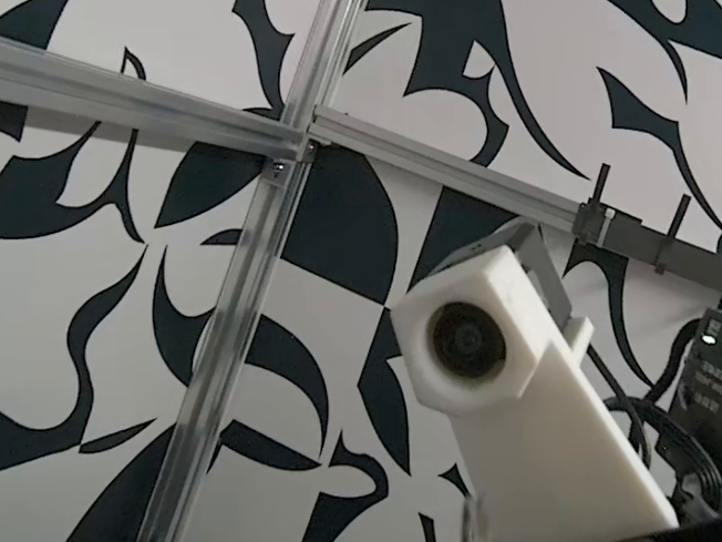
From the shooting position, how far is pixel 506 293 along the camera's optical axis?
183mm

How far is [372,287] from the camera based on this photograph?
802 millimetres

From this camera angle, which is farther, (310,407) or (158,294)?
(310,407)

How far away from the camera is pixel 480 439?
0.645 feet

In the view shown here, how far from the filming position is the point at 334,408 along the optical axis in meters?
0.821

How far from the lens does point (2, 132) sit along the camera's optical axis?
50.9 centimetres

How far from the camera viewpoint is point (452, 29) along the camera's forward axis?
0.759 meters

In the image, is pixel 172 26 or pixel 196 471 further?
pixel 196 471

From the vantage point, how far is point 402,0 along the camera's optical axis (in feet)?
2.551

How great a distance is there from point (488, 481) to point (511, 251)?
5.7 cm

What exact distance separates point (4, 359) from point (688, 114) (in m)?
0.611

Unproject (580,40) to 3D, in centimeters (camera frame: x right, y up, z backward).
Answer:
(22.7, 22.1, -71.2)

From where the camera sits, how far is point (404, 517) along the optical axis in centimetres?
79.8

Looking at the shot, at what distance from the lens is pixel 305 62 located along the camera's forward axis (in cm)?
78.8

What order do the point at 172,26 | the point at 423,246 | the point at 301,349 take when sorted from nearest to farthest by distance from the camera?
the point at 172,26 < the point at 423,246 < the point at 301,349

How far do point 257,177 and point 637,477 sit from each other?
0.664 m

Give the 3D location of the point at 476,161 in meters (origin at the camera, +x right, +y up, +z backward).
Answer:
(0.125, 0.109, -0.755)

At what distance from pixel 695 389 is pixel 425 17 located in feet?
1.975

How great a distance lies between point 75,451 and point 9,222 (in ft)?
0.798

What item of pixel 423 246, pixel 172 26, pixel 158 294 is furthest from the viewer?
pixel 423 246

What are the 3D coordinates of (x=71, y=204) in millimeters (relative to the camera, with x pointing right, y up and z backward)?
(-208, 51, -590)

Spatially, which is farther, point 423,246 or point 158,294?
point 423,246

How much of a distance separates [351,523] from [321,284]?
0.233 meters
